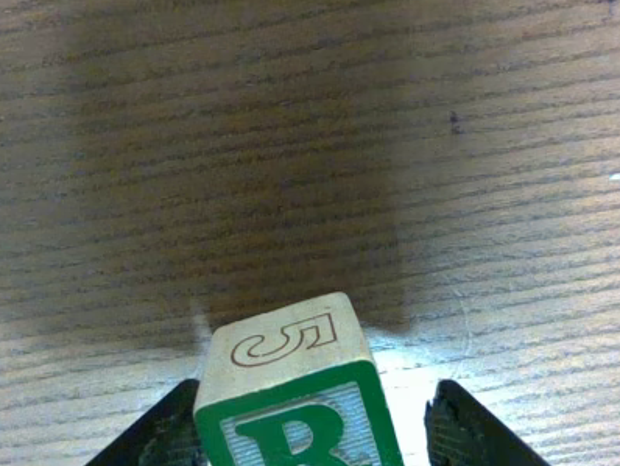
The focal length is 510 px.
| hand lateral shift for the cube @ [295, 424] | 0.2cm left |
